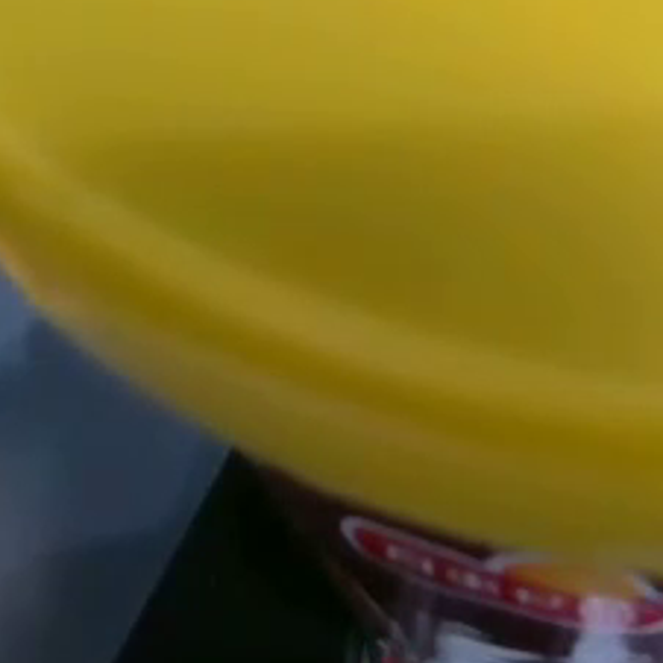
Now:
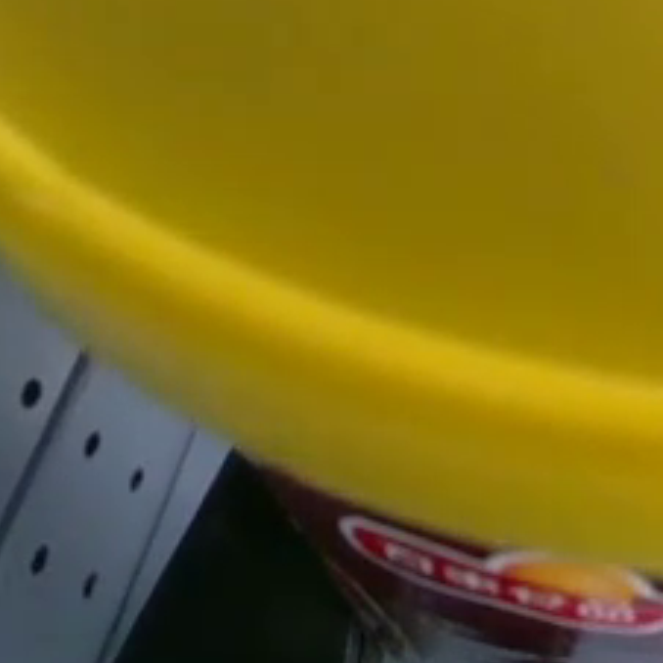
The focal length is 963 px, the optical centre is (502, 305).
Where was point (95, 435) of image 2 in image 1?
out of view
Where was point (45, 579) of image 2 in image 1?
out of view
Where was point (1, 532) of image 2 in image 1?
out of view
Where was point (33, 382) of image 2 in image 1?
out of view
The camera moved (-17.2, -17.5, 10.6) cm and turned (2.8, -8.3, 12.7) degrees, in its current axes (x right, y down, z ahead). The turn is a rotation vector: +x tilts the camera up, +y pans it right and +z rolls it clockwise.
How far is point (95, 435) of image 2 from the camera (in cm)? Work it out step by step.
In image 1: out of view, so can't triangulate
Estimated depth ≈ 20.8 cm
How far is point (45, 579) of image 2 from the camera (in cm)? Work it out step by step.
In image 1: out of view, so can't triangulate
Estimated depth ≈ 19.7 cm
